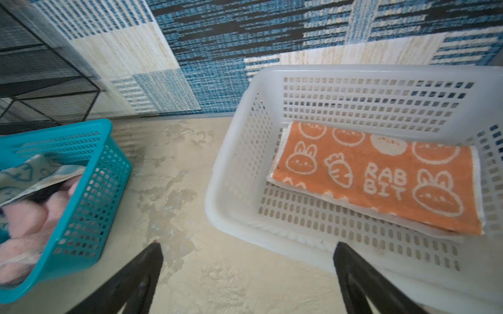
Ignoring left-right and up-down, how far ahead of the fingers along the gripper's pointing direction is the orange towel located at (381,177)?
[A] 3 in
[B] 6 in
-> B
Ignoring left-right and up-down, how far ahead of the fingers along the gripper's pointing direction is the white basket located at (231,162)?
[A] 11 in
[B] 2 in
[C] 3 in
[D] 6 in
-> D
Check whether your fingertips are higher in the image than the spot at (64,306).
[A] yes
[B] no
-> A
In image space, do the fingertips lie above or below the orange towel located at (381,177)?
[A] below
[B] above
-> A
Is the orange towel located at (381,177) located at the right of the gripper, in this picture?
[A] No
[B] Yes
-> B
